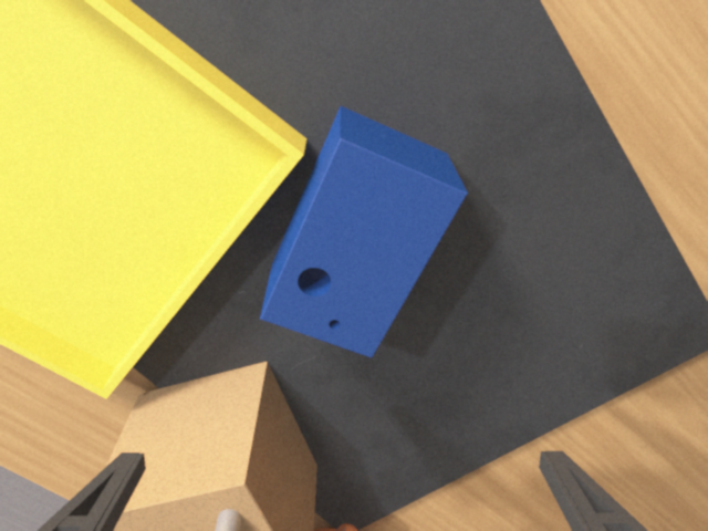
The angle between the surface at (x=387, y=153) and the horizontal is 89 deg.
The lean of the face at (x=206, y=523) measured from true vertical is 90 deg.
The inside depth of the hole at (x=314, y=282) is 12 mm.
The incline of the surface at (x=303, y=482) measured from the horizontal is 90 deg.
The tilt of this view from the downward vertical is 29 deg.
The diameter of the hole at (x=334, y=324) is 4 mm.
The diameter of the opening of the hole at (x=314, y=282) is 12 mm.
